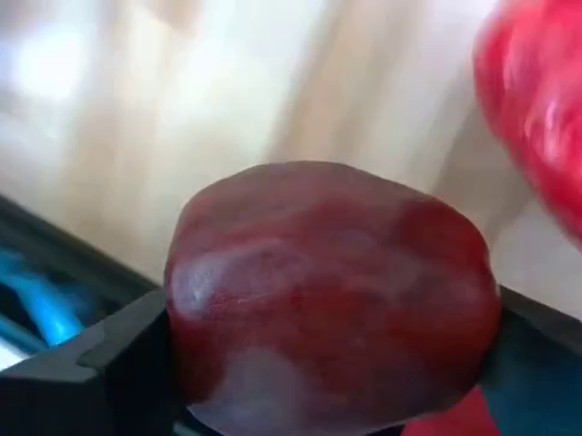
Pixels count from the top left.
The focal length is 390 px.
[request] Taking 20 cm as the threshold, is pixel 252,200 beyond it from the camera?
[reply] No.
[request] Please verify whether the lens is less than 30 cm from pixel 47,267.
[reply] Yes.
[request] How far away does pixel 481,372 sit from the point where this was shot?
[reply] 8.7 cm.
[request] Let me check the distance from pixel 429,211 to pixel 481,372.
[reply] 4.0 cm.
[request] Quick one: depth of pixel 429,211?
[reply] 7.9 cm.
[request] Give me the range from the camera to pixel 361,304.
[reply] 6.8 cm.
